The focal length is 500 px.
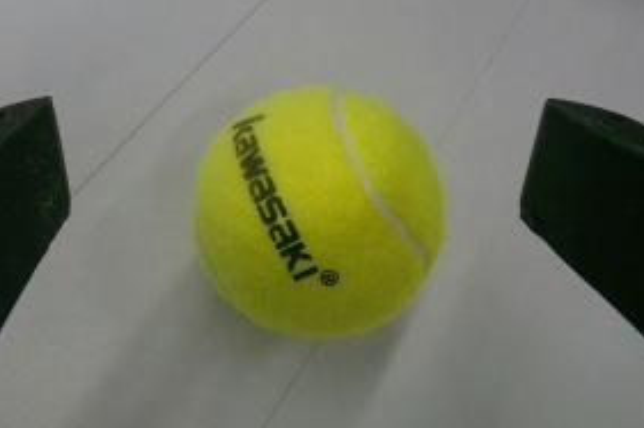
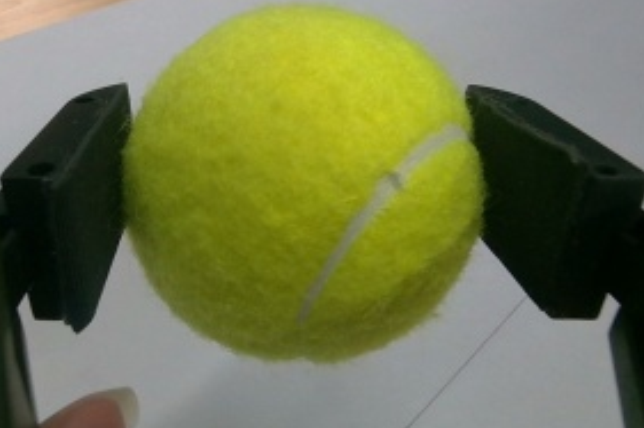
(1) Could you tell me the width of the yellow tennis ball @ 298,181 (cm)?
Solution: 6.7
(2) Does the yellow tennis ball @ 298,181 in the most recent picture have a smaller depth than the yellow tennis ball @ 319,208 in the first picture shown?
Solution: yes
